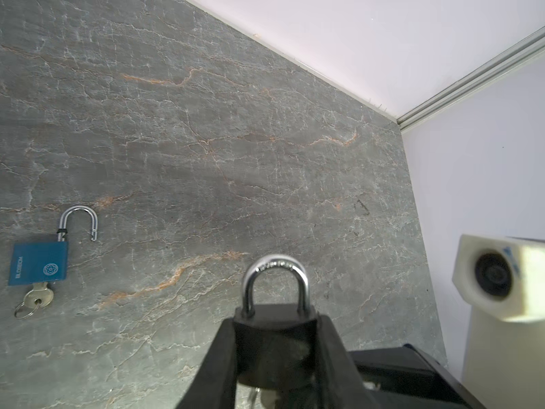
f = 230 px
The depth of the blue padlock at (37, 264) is 21.2 centimetres.
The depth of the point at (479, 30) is 49.6 centimetres.
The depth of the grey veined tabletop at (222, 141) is 36.5 centimetres.
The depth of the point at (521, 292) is 9.1 centimetres.
